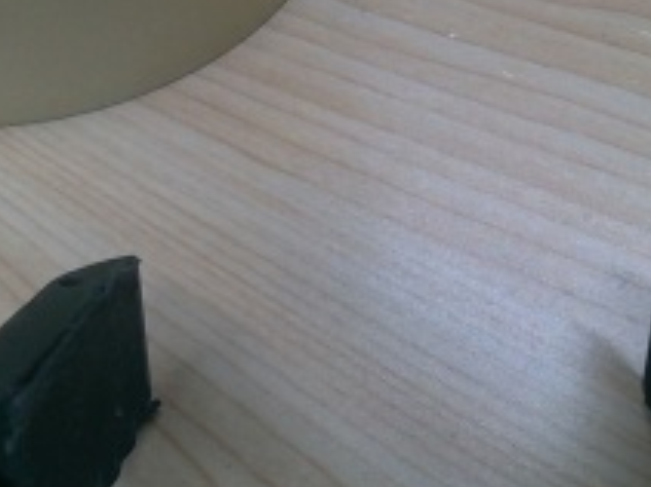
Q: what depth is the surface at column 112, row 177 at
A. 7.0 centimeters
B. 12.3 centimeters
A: B
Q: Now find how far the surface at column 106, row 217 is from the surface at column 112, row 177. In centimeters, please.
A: 0.9 centimeters
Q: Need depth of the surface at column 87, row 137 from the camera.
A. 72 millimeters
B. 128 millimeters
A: B
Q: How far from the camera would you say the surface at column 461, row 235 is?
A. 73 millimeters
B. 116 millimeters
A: B
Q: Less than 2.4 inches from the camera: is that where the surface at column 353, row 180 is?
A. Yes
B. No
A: B
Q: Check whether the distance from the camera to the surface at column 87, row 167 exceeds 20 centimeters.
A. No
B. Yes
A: A
